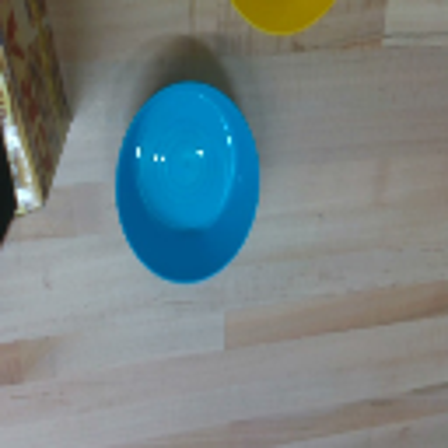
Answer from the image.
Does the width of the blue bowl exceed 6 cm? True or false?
True.

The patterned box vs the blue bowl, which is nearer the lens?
The patterned box.

